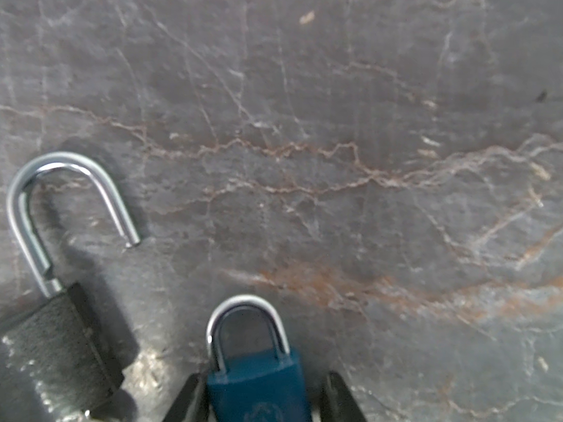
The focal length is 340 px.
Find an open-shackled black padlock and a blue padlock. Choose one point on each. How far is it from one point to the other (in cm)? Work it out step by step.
Open-shackled black padlock: pixel (41, 367), depth: about 8.4 cm
Blue padlock: pixel (257, 397), depth: about 8.9 cm
Gap across the image: about 5.3 cm
Depth gap = 8.9 - 8.4 = 0.5 cm
Total distance = sqrt(gap across the image^2 + depth gap^2) = sqrt(5.3^2 + 0.5^2) = 5.3 cm
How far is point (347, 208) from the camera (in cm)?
9.3
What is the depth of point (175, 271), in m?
0.094
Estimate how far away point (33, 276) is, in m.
0.094
